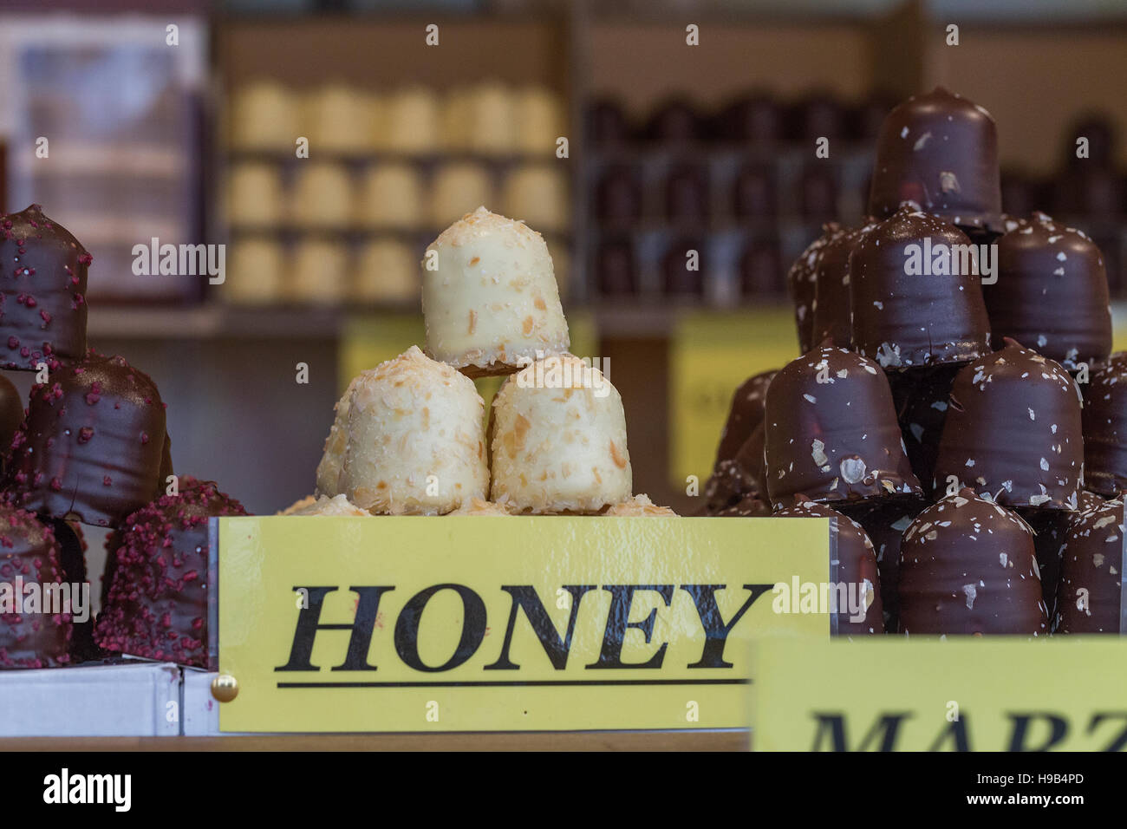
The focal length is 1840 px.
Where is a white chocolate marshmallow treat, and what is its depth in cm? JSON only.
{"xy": [408, 440], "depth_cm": 74.3}
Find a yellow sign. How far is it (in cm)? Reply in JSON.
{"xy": [503, 621], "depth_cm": 64.4}
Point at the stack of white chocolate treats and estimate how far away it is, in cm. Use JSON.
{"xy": [444, 407], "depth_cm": 75.0}
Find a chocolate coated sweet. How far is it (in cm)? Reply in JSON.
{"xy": [162, 577], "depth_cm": 68.8}
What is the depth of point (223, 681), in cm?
63.8
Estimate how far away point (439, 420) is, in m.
0.748
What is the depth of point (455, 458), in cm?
74.9
